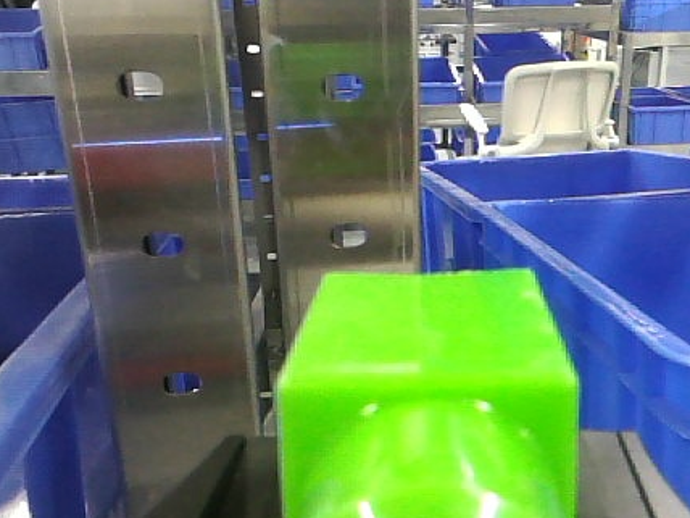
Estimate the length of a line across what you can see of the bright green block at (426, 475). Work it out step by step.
Physical span ≈ 3.2 cm
Opposite edges: (281, 475), (576, 475)
Span in pixels = 576 − 281 = 295 px
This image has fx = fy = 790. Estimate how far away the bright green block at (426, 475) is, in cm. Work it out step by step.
Distance from the camera = focal length × physical span / span in pixels = 790 × 3.2 / 295 = 8.6 cm
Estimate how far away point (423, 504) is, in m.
0.073
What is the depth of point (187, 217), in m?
0.240
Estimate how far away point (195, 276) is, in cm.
24.6
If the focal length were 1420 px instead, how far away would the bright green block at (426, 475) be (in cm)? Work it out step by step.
Distance from the camera = focal length × physical span / span in pixels = 1420 × 3.2 / 295 = 15.4 cm
